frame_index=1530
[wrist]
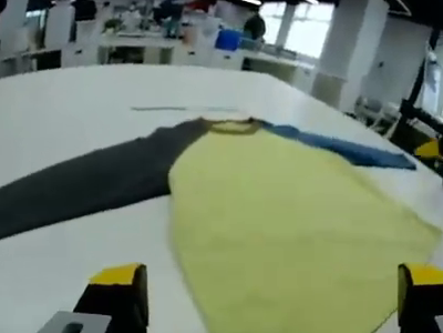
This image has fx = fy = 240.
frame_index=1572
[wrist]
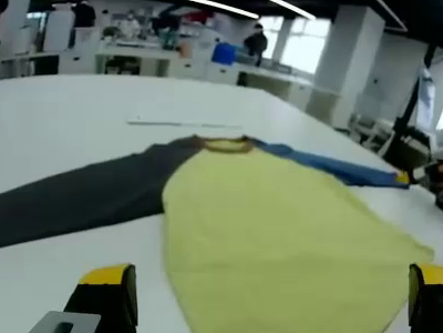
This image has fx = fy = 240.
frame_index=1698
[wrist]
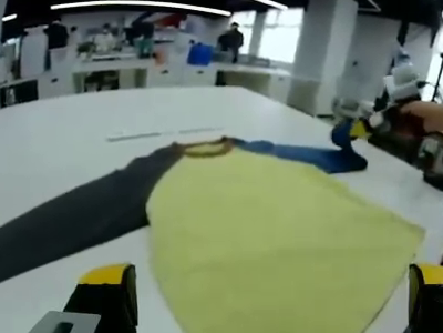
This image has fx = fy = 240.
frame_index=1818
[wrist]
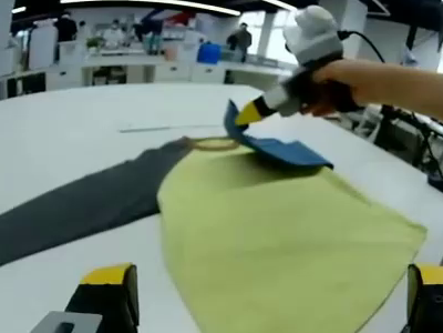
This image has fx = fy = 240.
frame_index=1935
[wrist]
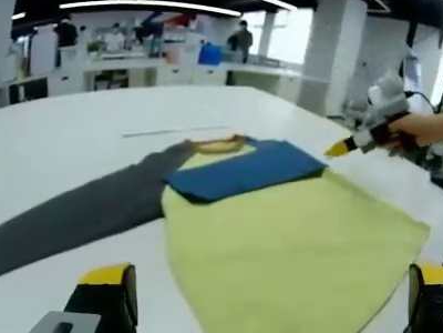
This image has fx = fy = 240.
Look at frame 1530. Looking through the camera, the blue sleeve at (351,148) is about 0.47 meters away.
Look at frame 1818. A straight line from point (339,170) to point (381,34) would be 4.69 meters long.
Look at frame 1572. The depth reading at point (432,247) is 0.27 meters.
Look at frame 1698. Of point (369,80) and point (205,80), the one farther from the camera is point (369,80).
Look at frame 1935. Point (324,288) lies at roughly 0.20 meters from the camera.
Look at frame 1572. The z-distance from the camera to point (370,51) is 3.25 meters.
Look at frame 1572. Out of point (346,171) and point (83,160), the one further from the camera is point (346,171).
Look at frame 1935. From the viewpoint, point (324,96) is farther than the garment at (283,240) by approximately 3.46 meters.
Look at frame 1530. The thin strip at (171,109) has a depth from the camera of 0.53 meters.
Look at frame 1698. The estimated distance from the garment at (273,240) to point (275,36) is 5.57 meters.
